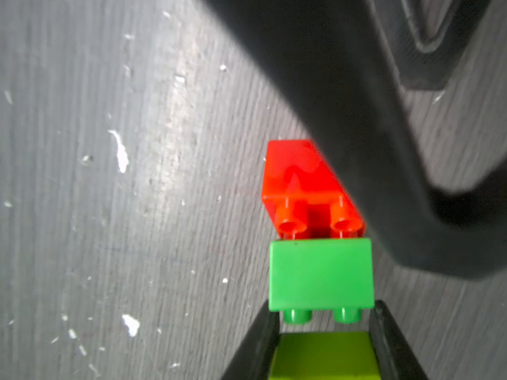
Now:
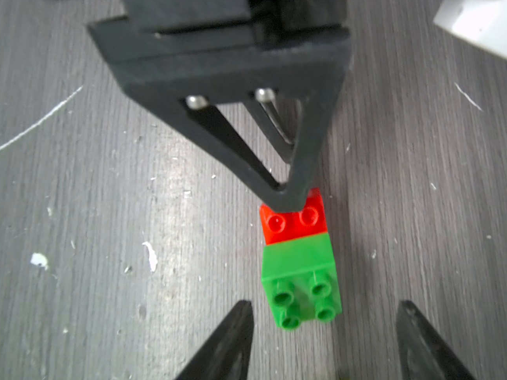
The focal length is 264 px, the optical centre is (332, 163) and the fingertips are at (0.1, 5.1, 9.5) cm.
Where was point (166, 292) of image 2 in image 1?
[138, 203]
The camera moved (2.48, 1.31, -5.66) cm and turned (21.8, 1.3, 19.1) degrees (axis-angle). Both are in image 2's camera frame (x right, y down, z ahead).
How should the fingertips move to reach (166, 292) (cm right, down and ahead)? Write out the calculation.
Same point in image 1: (138, 203)
Lens distortion: small
Corrected for the turn = (138, 203) rotated by (-21.8, -1.3, -19.1) degrees = (135, 401)
Parallax in y = 401 - 292 = 109 px
Pixels from centre = 401 - 163 = 238 px
Depth = (focal length * move down - pixels from centre * move ahead) / parallax = (264 * 1.31 - 238 * (-5.66)) / 109 = (345.84 - (-1347.08)) / 109 = 1692.92 / 109 = 15.5 cm
Right of the camera ~ -9.7 cm
Down from the camera ~ 7.1 cm
Offset = (right, down, depth) - fingertips = (-9.7, 7.1, 15.5) - (0.1, 5.1, 9.5) = (-9.8, 2.0, 6.0) cm
If I closed now, would that point be between the fingertips? no
